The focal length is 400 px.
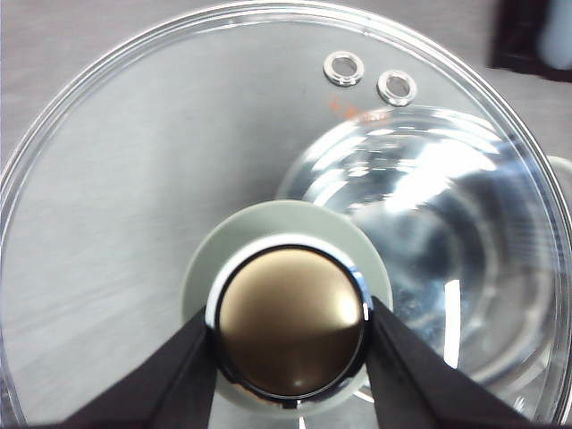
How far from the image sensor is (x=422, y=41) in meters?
0.17

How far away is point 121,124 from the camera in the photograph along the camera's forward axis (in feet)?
1.62

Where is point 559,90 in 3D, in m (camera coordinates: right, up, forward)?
(0.326, 0.154, 0.509)

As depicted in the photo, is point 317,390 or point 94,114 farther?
point 94,114

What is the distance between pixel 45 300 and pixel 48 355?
5.7 cm

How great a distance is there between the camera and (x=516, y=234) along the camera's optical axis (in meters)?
0.19

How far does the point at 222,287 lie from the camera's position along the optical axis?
0.10 meters

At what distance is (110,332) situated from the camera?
435mm

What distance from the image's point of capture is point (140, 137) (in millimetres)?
490

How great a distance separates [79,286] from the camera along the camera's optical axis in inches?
17.57

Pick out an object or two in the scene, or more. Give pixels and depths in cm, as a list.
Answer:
- lid knob [291,326]: 10.2 cm

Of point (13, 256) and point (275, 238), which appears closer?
point (275, 238)

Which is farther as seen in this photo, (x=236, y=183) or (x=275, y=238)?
(x=236, y=183)

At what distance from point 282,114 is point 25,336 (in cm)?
37.6

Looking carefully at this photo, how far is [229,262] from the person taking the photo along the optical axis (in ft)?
0.35

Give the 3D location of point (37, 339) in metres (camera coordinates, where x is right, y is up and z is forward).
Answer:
(-0.276, -0.133, 0.432)

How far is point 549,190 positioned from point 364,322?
0.369 feet

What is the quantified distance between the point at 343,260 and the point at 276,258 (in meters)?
0.02
